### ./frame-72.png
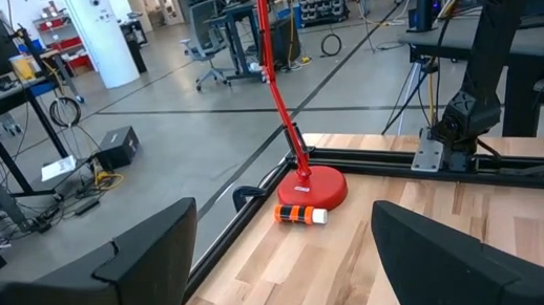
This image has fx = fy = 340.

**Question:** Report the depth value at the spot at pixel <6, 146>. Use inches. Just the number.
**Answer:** 147.6

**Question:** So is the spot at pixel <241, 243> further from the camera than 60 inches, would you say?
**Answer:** nope

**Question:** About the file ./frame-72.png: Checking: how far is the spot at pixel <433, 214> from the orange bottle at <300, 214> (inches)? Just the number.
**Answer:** 9.2

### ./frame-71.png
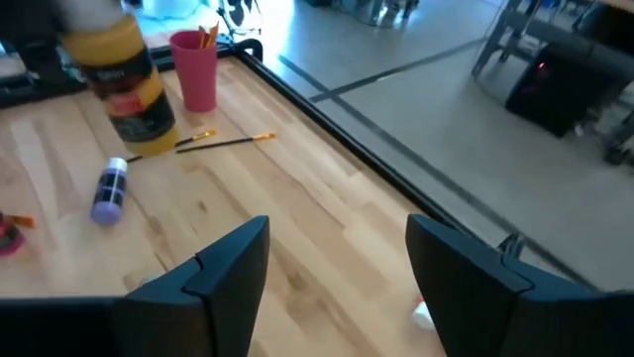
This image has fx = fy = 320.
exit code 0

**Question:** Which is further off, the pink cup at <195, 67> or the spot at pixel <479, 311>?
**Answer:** pink cup at <195, 67>

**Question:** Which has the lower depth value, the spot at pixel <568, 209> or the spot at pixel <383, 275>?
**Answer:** spot at pixel <383, 275>

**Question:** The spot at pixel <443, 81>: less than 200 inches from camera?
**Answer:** yep

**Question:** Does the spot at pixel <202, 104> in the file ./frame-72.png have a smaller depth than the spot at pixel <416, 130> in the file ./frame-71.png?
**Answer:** nope

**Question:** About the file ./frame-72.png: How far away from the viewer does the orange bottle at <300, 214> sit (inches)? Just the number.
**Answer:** 25.7

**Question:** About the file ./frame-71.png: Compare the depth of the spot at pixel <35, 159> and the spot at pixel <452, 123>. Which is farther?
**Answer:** spot at pixel <452, 123>

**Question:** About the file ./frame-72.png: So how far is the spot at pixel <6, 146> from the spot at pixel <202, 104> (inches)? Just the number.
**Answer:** 91.0

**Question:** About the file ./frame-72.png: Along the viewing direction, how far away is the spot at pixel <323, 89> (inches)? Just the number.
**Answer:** 144.1

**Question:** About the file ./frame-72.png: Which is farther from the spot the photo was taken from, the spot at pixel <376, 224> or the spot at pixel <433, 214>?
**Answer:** spot at pixel <433, 214>

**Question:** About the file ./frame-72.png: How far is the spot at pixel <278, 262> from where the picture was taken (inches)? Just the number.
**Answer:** 23.3

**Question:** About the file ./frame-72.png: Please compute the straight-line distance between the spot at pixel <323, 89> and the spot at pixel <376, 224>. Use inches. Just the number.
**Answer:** 144.0

